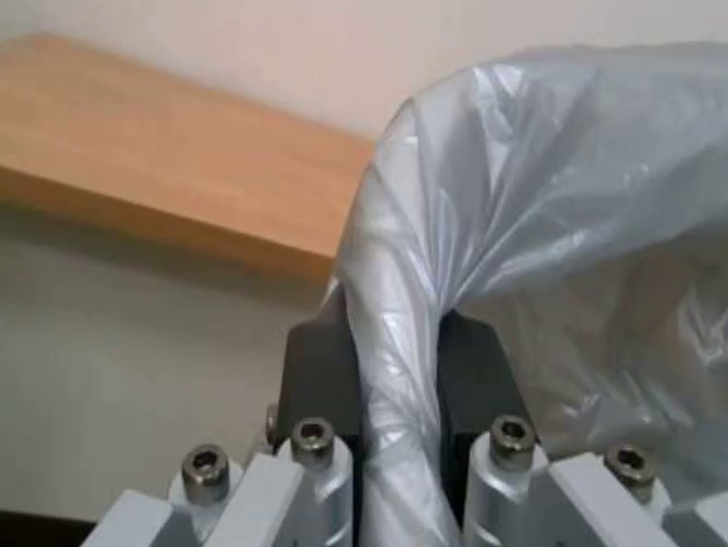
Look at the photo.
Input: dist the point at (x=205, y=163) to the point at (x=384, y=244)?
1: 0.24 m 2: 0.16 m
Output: 1: 0.24 m
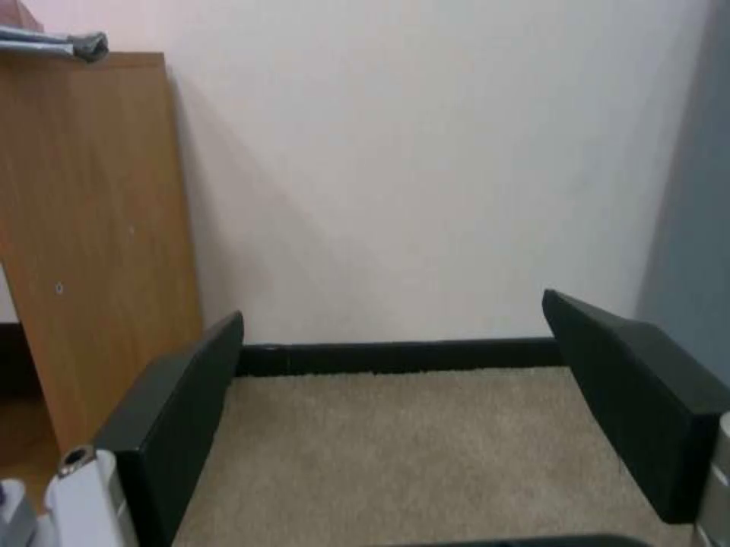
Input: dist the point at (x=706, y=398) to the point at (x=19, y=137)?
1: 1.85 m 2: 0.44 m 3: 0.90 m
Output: 2: 0.44 m
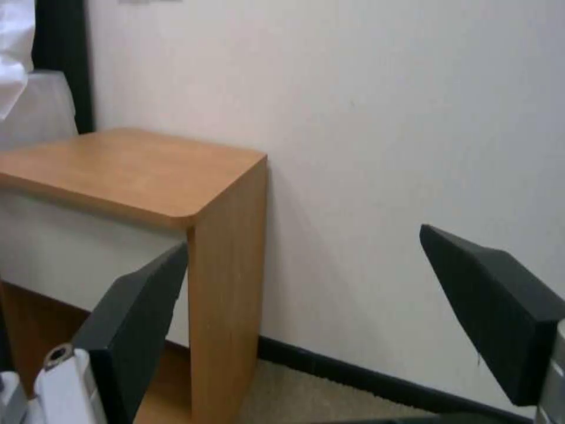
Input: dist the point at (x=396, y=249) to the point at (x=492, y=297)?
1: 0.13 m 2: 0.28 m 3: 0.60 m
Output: 3: 0.60 m
